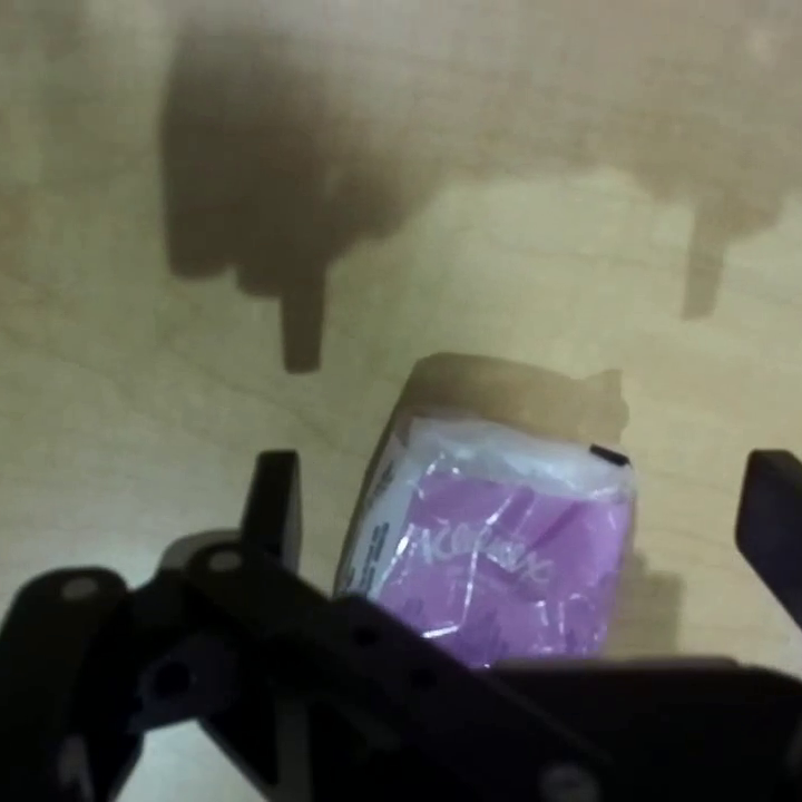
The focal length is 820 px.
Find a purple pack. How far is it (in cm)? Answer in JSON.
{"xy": [487, 549], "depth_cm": 18.6}
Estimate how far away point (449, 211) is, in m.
0.186
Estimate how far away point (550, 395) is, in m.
0.203
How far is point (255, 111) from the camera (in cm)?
17.4
